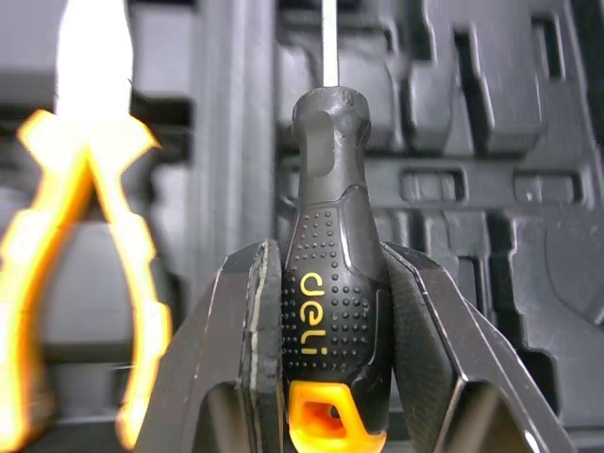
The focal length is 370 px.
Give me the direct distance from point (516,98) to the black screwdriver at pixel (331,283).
4.3 inches
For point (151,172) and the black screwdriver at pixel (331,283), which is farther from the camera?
point (151,172)
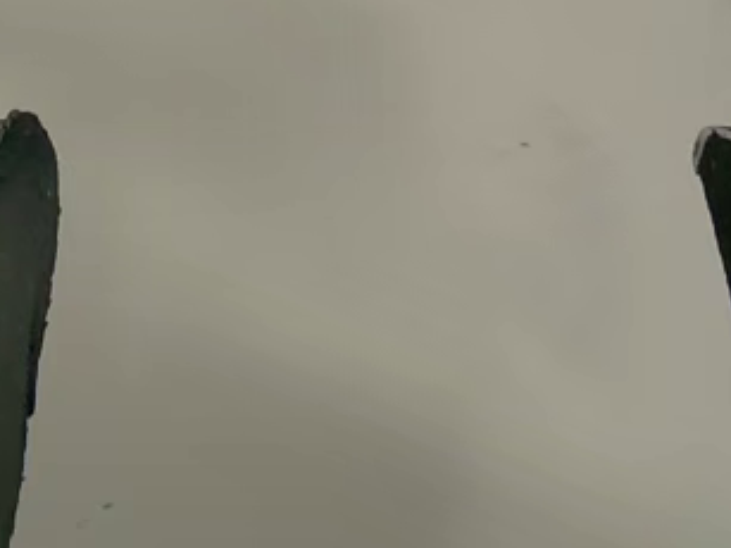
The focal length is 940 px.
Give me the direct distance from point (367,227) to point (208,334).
1.1 inches
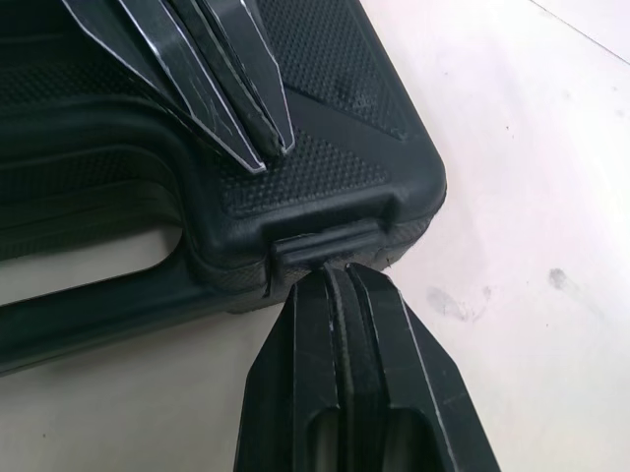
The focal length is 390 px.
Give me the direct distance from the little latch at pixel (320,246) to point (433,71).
5.2 inches
